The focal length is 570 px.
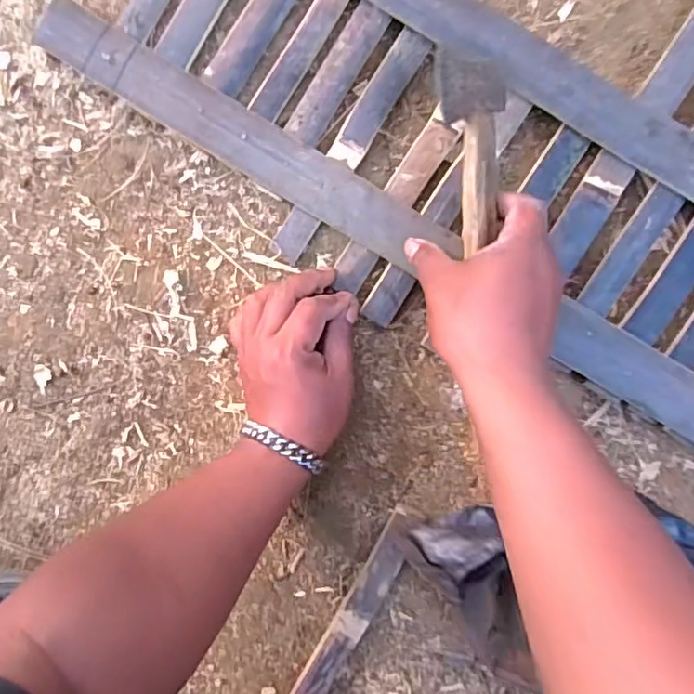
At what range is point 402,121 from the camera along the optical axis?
0.45 metres

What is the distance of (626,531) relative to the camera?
30.2 centimetres

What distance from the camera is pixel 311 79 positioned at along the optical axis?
16.79 inches

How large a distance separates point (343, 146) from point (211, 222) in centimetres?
12.2

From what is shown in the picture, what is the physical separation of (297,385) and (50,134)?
0.934 ft

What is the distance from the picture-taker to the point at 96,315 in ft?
1.44

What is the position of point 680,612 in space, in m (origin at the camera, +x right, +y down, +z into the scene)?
(0.137, 0.109, 0.280)

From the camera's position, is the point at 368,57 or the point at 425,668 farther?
the point at 425,668

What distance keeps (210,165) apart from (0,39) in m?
0.20

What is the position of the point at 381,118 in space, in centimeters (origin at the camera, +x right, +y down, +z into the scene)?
(2.6, -18.1, 43.7)

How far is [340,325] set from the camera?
431mm

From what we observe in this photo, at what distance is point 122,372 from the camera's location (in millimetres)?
449

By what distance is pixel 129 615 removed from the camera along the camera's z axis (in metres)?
0.28

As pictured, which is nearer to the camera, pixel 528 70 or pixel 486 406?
pixel 486 406

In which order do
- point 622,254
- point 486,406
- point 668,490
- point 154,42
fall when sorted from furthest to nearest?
point 668,490 → point 622,254 → point 154,42 → point 486,406

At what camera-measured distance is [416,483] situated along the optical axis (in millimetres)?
493

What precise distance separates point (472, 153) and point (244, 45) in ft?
0.66

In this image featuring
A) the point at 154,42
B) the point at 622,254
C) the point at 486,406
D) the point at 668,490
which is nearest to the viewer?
the point at 486,406

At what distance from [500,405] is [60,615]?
0.799 ft

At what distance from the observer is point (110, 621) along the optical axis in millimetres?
268

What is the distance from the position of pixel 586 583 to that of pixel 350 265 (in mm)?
254

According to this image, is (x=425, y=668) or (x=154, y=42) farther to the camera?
(x=425, y=668)

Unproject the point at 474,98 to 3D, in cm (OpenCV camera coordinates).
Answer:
(7.9, -15.9, 35.9)
